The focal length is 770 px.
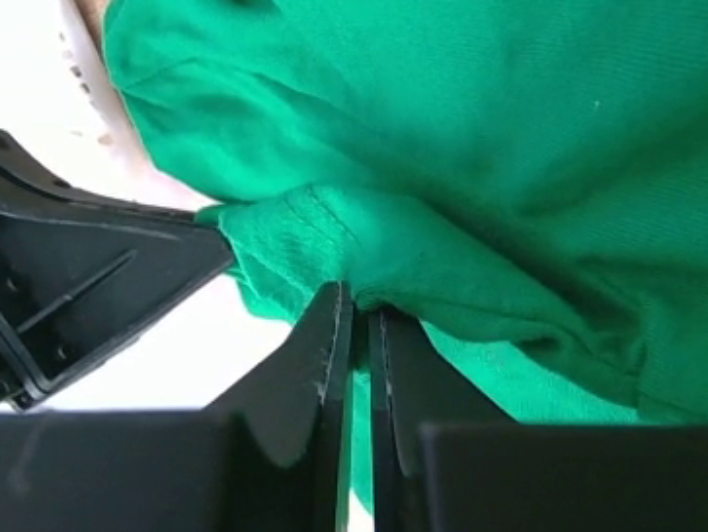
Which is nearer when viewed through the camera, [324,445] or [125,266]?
[324,445]

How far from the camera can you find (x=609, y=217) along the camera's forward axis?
0.11m

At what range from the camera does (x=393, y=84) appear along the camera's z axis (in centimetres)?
13.9

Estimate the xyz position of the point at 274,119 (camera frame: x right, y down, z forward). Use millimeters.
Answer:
(-21, -38, 196)

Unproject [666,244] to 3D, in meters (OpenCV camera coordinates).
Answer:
(0.041, -0.003, 0.099)

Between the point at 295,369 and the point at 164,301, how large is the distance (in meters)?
0.17

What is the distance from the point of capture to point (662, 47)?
0.278 ft

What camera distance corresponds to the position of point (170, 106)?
0.781 feet

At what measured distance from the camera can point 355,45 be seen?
0.14 m

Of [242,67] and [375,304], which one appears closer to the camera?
[375,304]

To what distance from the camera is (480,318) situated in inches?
5.03

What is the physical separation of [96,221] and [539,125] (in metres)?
0.18

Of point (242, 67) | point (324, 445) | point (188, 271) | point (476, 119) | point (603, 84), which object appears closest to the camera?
point (324, 445)

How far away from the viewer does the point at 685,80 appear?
8.4cm

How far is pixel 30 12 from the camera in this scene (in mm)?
404

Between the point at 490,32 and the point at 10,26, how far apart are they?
36.6cm

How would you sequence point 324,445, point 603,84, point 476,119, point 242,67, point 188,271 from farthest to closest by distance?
point 188,271, point 242,67, point 476,119, point 603,84, point 324,445

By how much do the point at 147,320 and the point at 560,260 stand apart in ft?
0.56

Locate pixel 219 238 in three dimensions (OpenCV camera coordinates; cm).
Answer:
(-4.3, -0.9, 24.8)

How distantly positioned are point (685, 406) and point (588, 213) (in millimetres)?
31

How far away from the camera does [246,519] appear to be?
0.141ft

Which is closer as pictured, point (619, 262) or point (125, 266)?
point (619, 262)

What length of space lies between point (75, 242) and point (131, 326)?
0.03 metres
